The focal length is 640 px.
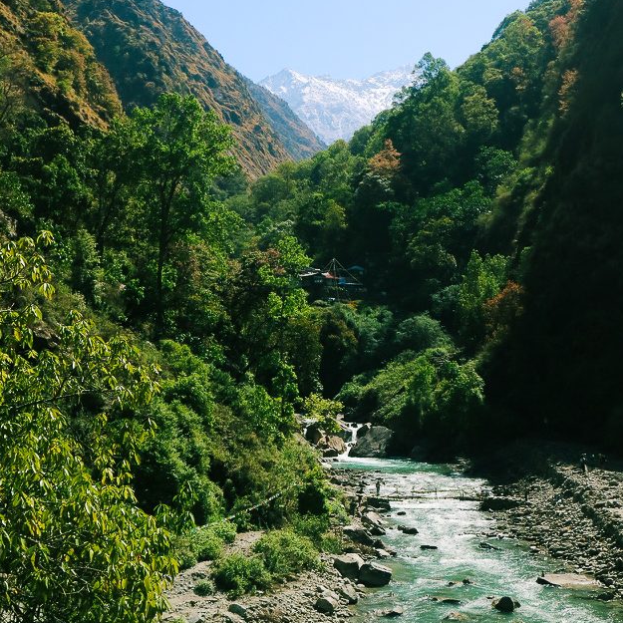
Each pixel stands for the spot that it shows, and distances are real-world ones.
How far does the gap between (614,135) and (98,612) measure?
47420 millimetres

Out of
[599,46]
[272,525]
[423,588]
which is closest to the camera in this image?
[423,588]

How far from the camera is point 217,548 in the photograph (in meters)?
18.5

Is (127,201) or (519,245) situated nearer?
(127,201)

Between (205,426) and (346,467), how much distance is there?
729 inches

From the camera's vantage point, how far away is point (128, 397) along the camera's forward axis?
288 inches

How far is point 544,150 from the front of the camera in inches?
2478

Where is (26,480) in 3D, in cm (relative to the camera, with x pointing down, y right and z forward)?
(152, -257, 573)

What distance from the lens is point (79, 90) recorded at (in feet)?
190

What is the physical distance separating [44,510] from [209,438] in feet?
60.5

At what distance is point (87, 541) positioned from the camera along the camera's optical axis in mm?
6075

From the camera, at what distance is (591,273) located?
138ft

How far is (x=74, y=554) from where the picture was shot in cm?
605

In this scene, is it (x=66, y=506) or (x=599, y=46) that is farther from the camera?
(x=599, y=46)

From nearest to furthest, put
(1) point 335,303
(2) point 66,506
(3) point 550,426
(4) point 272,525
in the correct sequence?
(2) point 66,506, (4) point 272,525, (3) point 550,426, (1) point 335,303

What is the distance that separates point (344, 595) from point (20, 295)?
1350 cm

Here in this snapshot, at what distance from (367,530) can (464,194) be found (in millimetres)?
61386

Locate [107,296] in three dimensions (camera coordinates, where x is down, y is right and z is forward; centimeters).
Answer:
(-70, -959, 2990)

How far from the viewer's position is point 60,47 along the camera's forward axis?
200 feet

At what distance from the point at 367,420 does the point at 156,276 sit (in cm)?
2888

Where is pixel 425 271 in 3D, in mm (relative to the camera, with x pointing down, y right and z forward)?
(-4777, 13554, 77162)

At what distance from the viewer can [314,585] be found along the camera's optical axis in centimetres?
1834

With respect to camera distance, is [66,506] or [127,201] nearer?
[66,506]
